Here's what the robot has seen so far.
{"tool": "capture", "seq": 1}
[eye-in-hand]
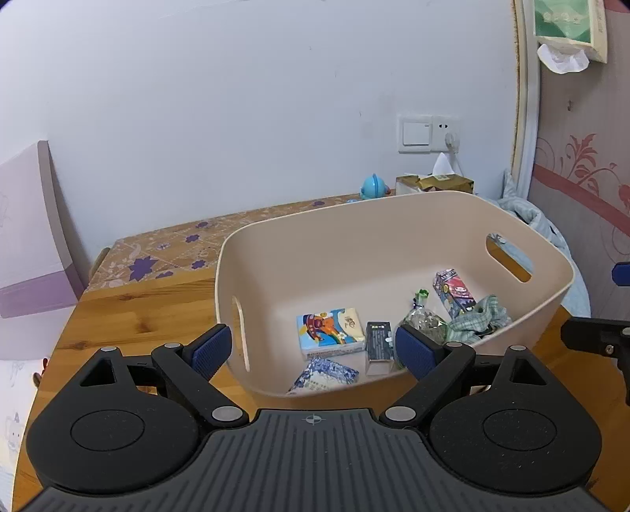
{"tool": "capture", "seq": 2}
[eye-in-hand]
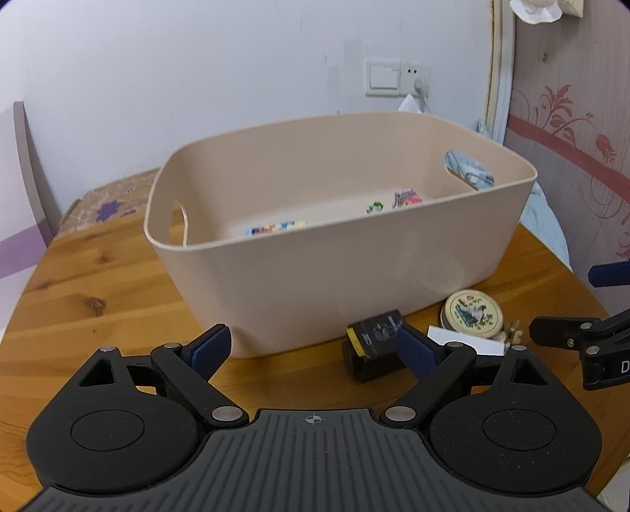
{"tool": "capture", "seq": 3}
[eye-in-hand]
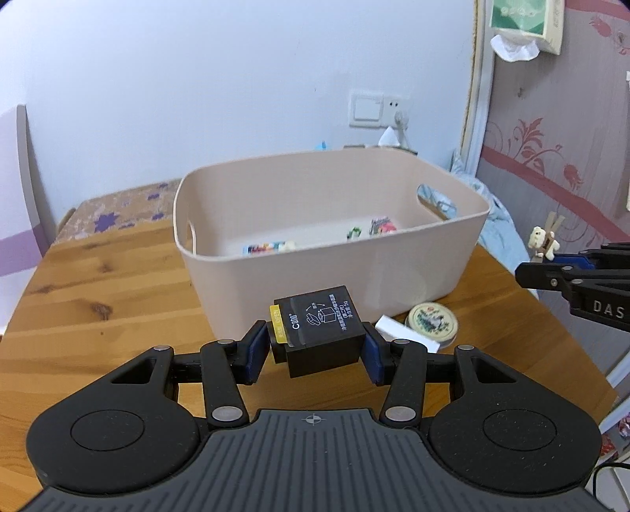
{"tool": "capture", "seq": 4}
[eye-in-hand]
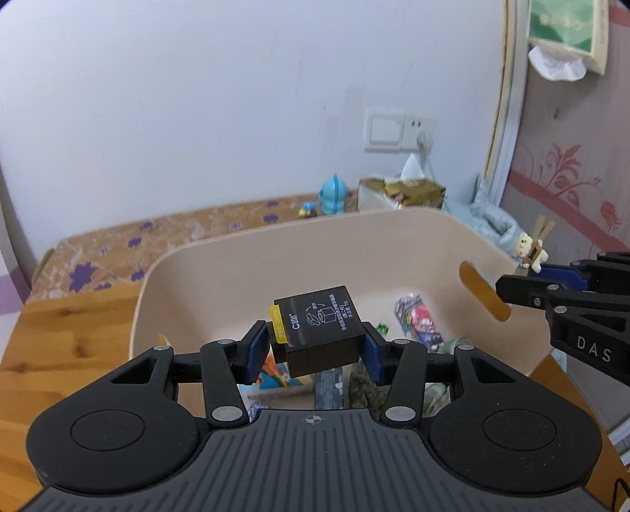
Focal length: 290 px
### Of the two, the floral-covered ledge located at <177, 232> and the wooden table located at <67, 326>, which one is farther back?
floral-covered ledge

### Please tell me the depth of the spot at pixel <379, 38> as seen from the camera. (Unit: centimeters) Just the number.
43.6

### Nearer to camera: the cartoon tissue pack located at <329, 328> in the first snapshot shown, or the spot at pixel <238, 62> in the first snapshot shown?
cartoon tissue pack located at <329, 328> in the first snapshot shown

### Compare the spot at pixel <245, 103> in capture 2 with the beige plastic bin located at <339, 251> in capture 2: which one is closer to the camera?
beige plastic bin located at <339, 251> in capture 2

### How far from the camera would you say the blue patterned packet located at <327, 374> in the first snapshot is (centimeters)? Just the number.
24.6

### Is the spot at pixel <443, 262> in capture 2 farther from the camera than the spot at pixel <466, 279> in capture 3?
no

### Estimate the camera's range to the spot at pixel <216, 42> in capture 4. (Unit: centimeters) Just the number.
37.2

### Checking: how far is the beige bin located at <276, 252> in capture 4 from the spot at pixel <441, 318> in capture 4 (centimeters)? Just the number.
20.2

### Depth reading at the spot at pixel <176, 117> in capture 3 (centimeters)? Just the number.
53.0

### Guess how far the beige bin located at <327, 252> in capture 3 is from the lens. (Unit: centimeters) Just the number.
18.7

